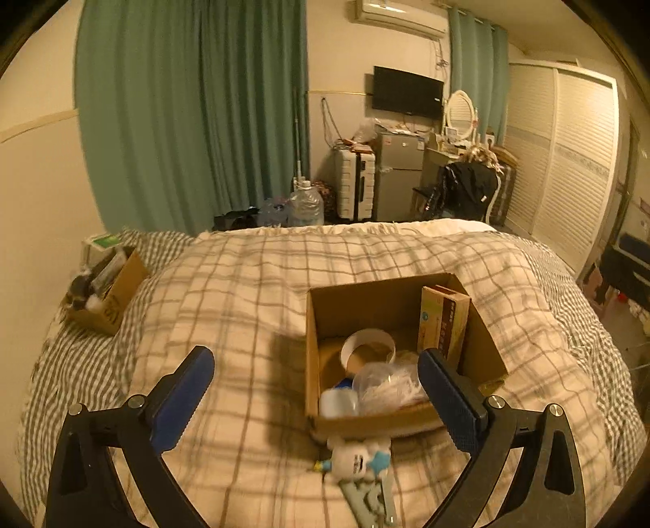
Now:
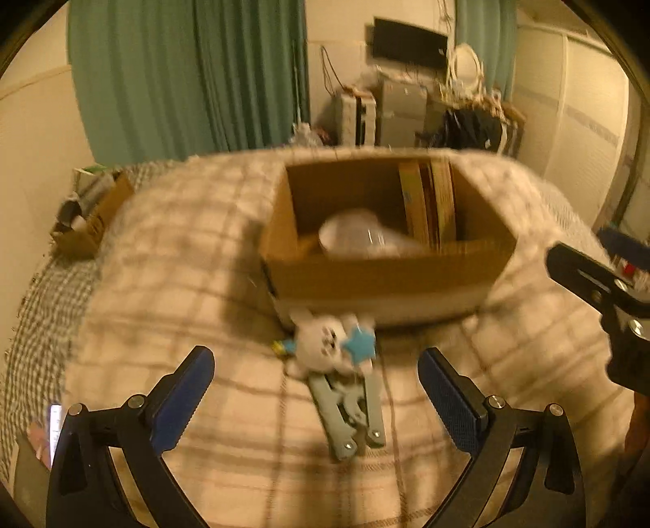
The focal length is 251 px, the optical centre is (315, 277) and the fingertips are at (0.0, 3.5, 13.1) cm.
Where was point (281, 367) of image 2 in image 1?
[320, 478]
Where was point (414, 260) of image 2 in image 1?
[422, 410]
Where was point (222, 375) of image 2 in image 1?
[276, 490]
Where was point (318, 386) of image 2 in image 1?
[348, 488]
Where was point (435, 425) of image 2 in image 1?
[432, 505]
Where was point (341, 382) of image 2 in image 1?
[364, 483]
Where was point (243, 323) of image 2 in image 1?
[285, 444]
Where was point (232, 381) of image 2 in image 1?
[283, 493]
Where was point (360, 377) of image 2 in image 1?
[378, 480]
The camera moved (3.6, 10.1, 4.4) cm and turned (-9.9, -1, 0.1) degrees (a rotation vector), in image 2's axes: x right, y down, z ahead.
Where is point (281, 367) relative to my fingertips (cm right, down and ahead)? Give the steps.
In image 1: (320, 478)
Lens distortion: too large to triangulate
Depth by eye ≈ 19.3 cm
Right of the camera ≈ -2.8 cm
Down from the camera ≈ 7.3 cm
Offset = (right, down, depth) - fingertips = (-2.8, 7.3, 19.3) - (0.0, 3.5, 13.1) = (-2.8, 3.8, 6.2) cm
Would the fingertips close on that exact spot? no
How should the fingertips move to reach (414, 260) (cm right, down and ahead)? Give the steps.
In image 1: (422, 410)
Lens distortion: too large to triangulate
Depth by eye ≈ 16.8 cm
Right of the camera ≈ 7.0 cm
Down from the camera ≈ -1.2 cm
Offset = (right, down, depth) - fingertips = (7.0, -1.2, 16.8) - (0.0, 3.5, 13.1) = (7.0, -4.7, 3.7) cm
Would the fingertips close on that exact spot? no
